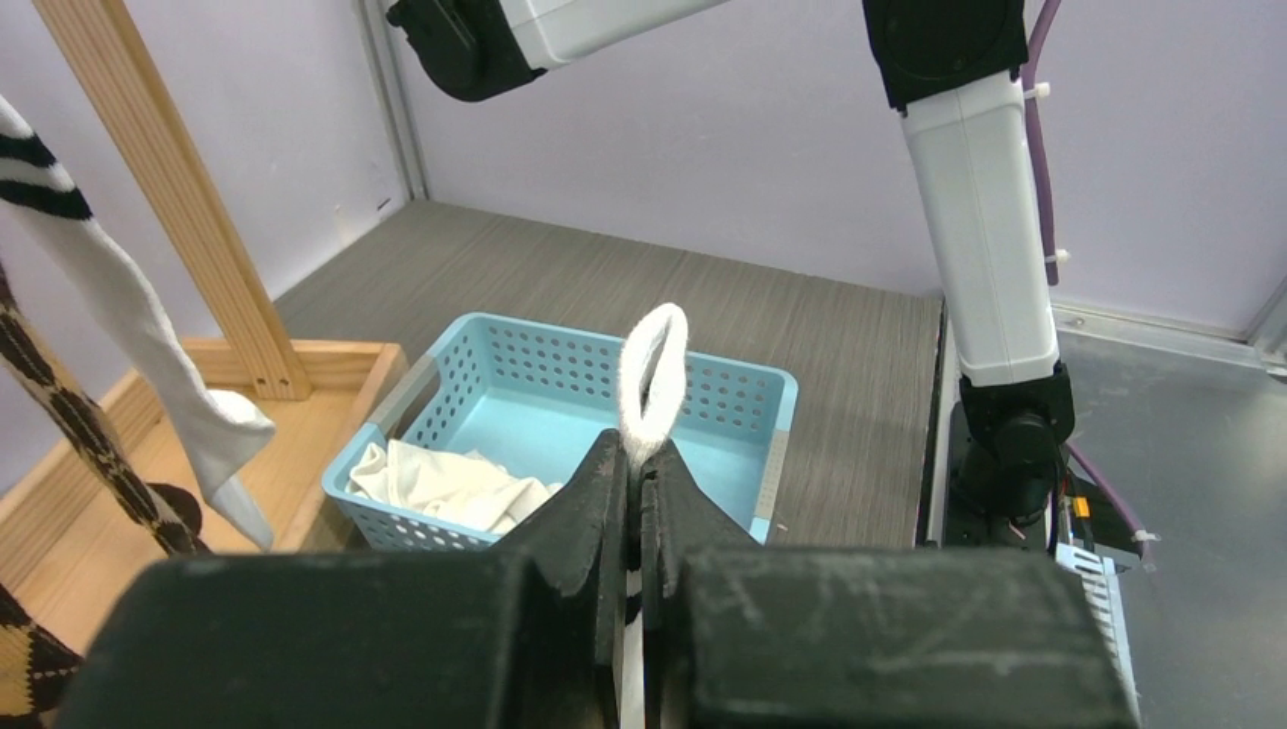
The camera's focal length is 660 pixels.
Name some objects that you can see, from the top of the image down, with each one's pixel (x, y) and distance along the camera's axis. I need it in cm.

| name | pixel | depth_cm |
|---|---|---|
| white cloth | [651, 377] | 15.3 |
| blue plastic basket | [531, 398] | 60.9 |
| white cloth | [219, 432] | 26.6 |
| white cloth | [471, 491] | 50.2 |
| brown patterned sock | [182, 538] | 22.8 |
| wooden rack | [67, 550] | 48.9 |

